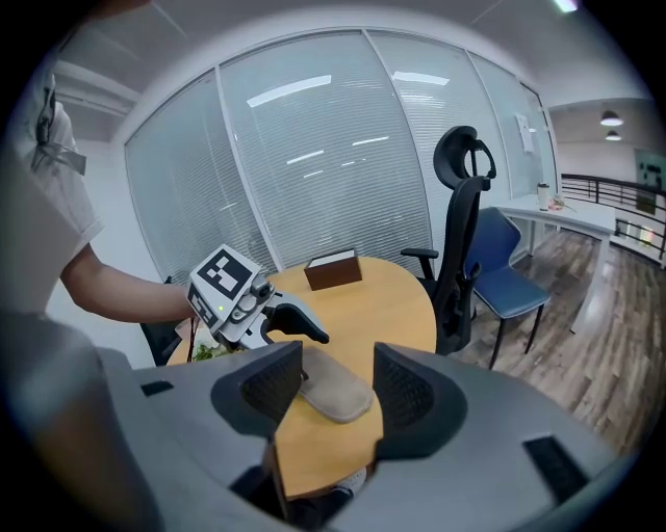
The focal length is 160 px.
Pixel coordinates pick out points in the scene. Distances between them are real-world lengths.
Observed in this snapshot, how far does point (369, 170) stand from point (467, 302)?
2.837 ft

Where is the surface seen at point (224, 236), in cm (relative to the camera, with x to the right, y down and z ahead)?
(-75.8, -20.4, 91.5)

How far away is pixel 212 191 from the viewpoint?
809mm

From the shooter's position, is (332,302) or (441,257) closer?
(332,302)

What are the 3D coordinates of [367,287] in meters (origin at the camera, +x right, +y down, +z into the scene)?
(0.103, 0.069, 0.511)

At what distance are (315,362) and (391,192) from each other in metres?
0.997

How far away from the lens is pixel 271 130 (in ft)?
2.383

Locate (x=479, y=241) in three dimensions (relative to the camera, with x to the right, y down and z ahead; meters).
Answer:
(0.816, -0.144, 0.712)

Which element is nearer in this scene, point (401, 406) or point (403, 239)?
point (401, 406)

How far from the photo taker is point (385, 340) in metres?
0.299

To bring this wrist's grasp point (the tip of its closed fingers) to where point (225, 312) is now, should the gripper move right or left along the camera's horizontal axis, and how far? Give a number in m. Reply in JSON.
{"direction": "left", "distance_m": 0.113}

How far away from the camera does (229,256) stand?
178 mm

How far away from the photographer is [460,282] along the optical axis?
1.832 feet

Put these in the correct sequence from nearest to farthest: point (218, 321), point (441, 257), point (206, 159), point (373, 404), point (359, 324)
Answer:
point (218, 321) < point (373, 404) < point (359, 324) < point (206, 159) < point (441, 257)

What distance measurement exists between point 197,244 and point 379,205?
1294 millimetres

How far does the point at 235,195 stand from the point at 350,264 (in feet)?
2.834

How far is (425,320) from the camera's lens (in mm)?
309

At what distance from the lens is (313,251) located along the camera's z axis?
1.003m

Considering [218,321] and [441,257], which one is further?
[441,257]

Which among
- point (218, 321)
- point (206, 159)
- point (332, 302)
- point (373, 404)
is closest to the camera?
point (218, 321)

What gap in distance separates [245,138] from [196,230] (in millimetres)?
698

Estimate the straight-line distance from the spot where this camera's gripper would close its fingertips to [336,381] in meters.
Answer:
0.144

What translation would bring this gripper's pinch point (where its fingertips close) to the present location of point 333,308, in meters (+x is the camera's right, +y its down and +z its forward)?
(-0.003, 0.072, 0.355)

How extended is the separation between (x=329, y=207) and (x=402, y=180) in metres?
0.501

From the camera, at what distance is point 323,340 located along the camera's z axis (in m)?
0.228

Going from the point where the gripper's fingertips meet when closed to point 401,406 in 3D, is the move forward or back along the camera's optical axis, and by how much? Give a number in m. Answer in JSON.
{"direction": "back", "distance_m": 0.047}

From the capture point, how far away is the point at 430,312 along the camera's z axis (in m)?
0.324
